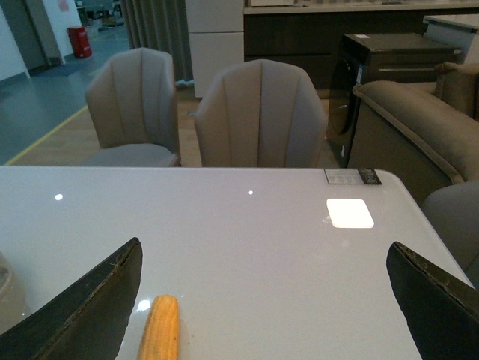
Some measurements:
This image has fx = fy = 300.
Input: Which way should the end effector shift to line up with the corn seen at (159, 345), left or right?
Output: left
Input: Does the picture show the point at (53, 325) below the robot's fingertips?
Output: yes
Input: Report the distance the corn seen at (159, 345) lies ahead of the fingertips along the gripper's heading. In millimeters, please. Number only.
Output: 136
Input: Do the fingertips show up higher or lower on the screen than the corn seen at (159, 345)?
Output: higher
